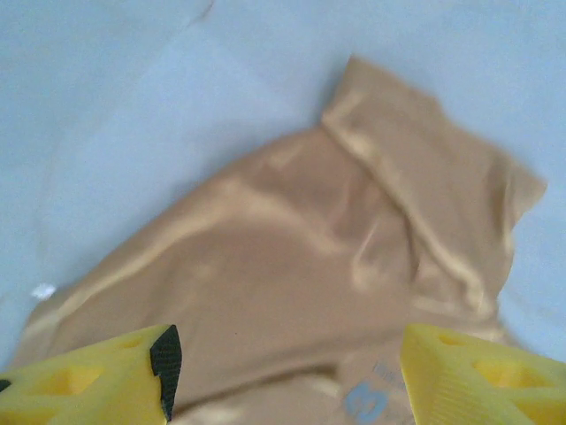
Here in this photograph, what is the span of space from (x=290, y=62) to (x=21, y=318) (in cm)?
18.6

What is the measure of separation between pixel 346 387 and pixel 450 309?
0.263ft

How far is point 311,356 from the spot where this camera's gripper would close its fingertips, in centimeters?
12.2

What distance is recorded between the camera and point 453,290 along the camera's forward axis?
0.691 feet

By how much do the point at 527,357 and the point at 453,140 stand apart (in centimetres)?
14.7

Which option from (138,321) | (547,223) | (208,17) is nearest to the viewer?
(208,17)

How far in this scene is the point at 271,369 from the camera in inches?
7.92

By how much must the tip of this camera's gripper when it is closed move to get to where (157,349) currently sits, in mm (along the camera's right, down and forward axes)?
(-31, -3, -13)

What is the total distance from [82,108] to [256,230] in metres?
0.101

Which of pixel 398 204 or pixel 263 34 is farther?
pixel 398 204

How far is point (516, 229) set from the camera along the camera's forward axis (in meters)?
0.210

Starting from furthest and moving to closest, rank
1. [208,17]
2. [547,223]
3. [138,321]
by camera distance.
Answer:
1. [547,223]
2. [138,321]
3. [208,17]

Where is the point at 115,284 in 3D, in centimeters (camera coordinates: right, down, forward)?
(-8.6, 3.7, 17.8)

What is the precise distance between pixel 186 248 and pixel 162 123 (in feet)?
0.207

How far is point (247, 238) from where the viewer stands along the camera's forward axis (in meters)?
0.184

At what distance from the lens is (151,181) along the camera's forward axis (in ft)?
0.559

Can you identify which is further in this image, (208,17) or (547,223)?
(547,223)

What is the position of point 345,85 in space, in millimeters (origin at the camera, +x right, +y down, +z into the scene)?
(31, -64, 176)

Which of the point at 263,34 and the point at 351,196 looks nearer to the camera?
the point at 263,34

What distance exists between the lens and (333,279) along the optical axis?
0.196 metres

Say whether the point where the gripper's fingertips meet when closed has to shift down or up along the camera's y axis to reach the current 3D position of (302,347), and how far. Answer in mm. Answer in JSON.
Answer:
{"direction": "down", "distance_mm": 44}

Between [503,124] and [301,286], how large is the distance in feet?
0.480

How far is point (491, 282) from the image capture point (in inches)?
8.43

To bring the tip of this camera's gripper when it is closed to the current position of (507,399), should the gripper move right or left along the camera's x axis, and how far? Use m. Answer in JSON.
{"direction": "right", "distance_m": 0.035}

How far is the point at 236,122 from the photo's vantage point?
0.172 meters

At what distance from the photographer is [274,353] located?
20.0 centimetres

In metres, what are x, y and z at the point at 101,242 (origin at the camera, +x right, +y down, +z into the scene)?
(-0.091, 0.015, 0.172)
